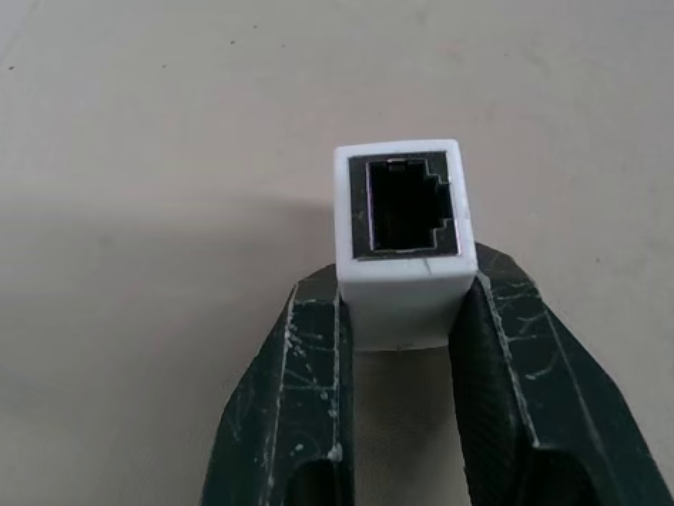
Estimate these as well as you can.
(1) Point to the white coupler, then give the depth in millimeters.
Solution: 402,237, 89 mm
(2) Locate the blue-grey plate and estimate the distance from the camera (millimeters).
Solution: No blue-grey plate in view, so I can't say.
